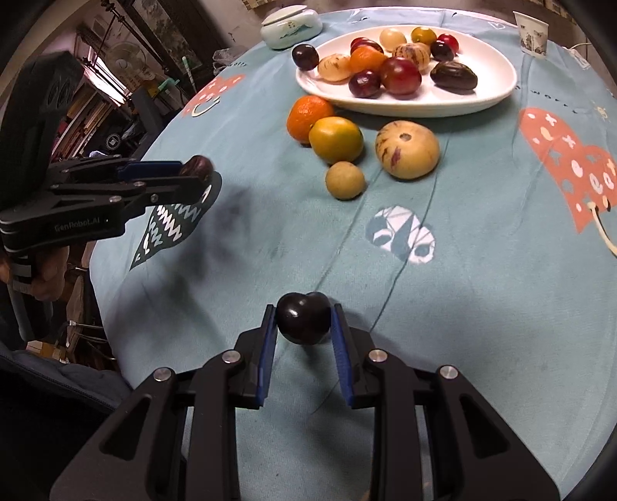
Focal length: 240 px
Q1. Output the position of the small dark plum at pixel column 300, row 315 relative to the camera: x, y, z in cm, axes x right, y down, z forward.
A1. (-0.2, 3.1, 11.3)

